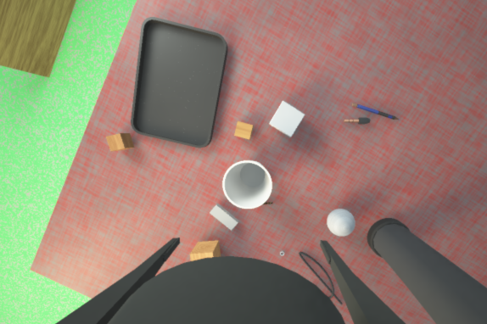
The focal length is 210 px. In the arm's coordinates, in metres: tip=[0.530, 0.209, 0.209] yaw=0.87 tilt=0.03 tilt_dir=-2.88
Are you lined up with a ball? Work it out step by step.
Ball: at (341, 222)
Where the gripper would land: (265, 171)
Error right in the image ~ 0.155 m
Error up in the image ~ -0.095 m
Image right, in the arm's axes = (cos(yaw), sin(yaw)) = (cos(0.87), sin(0.87)) = (0.645, 0.764)
Image up, in the arm's axes = (-sin(yaw), cos(yaw)) = (-0.764, 0.645)
Move = error right * image right + error up * image up = 0.155 * (0.645, 0.764) + (-0.095) * (-0.764, 0.645) = (0.173, 0.057) m
Goal = tip + move = (0.530, 0.209) + (0.173, 0.057) = (0.703, 0.266) m
Length of the move = sqrt(0.173**2 + 0.057**2) = 0.182 m
Lined up (within 0.02 m)? 0.182 >= 0.02, so no
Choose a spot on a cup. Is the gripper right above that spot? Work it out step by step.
Cup: at (247, 184)
Where the gripper would land: (265, 171)
Error right in the image ~ -0.039 m
Error up in the image ~ -0.036 m
Image right, in the arm's axes = (cos(yaw), sin(yaw)) = (cos(0.87), sin(0.87)) = (0.645, 0.764)
Image up, in the arm's axes = (-sin(yaw), cos(yaw)) = (-0.764, 0.645)
Move = error right * image right + error up * image up = -0.039 * (0.645, 0.764) + (-0.036) * (-0.764, 0.645) = (0.002, -0.053) m
Goal = tip + move = (0.530, 0.209) + (0.002, -0.053) = (0.532, 0.156) m
Length of the move = sqrt(0.002**2 + (-0.053)**2) = 0.053 m
Lined up (within 0.02 m)? 0.053 >= 0.02, so no
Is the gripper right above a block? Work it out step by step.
Block: at (243, 130)
Where the gripper would land: (265, 171)
Error right in the image ~ -0.045 m
Error up in the image ~ 0.080 m
Image right, in the arm's axes = (cos(yaw), sin(yaw)) = (cos(0.87), sin(0.87)) = (0.645, 0.764)
Image up, in the arm's axes = (-sin(yaw), cos(yaw)) = (-0.764, 0.645)
Move = error right * image right + error up * image up = -0.045 * (0.645, 0.764) + 0.080 * (-0.764, 0.645) = (-0.090, 0.017) m
Goal = tip + move = (0.530, 0.209) + (-0.090, 0.017) = (0.440, 0.226) m
Length of the move = sqrt((-0.090)**2 + 0.017**2) = 0.092 m
Lined up (within 0.02 m)? 0.092 >= 0.02, so no
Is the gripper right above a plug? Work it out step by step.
Plug: at (359, 120)
Where the gripper would land: (265, 171)
Error right in the image ~ 0.187 m
Error up in the image ~ 0.105 m
Image right, in the arm's axes = (cos(yaw), sin(yaw)) = (cos(0.87), sin(0.87)) = (0.645, 0.764)
Image up, in the arm's axes = (-sin(yaw), cos(yaw)) = (-0.764, 0.645)
Move = error right * image right + error up * image up = 0.187 * (0.645, 0.764) + 0.105 * (-0.764, 0.645) = (0.040, 0.211) m
Goal = tip + move = (0.530, 0.209) + (0.040, 0.211) = (0.570, 0.420) m
Length of the move = sqrt(0.040**2 + 0.211**2) = 0.215 m
Lined up (within 0.02 m)? 0.215 >= 0.02, so no
